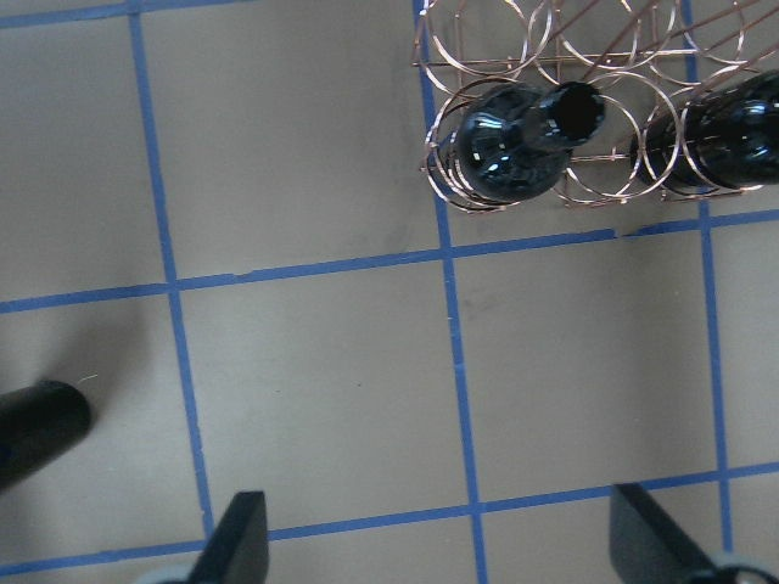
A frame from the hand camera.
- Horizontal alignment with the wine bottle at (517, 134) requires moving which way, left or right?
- The answer is right.
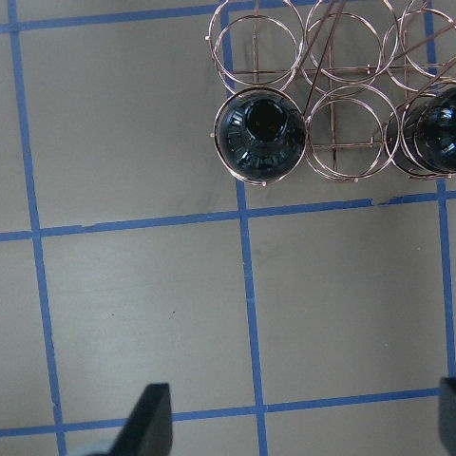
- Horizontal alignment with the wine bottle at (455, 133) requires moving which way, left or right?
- The answer is right.
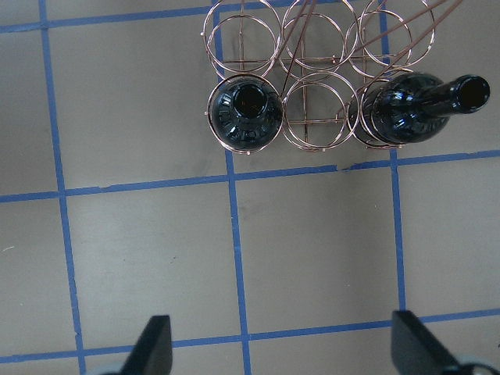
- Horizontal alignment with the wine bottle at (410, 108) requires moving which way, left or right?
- The answer is right.
